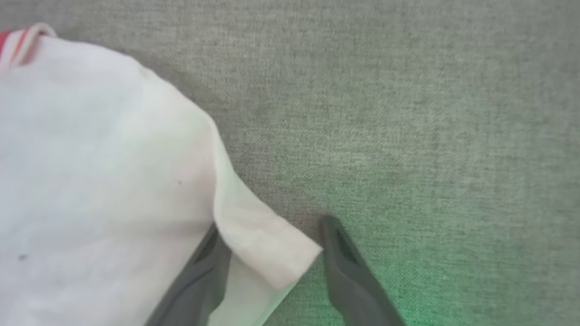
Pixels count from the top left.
- the surface at <482, 82> distance from viewpoint: 10.7 centimetres
- Euclidean the surface at <567, 282>–the surface at <413, 73>: 8.8 centimetres
- the surface at <563, 266> distance from viewpoint: 10.0 centimetres
- the surface at <176, 5> camera range: 10.9 centimetres
- est. distance the surface at <482, 82> to the surface at <563, 266>: 6.9 centimetres
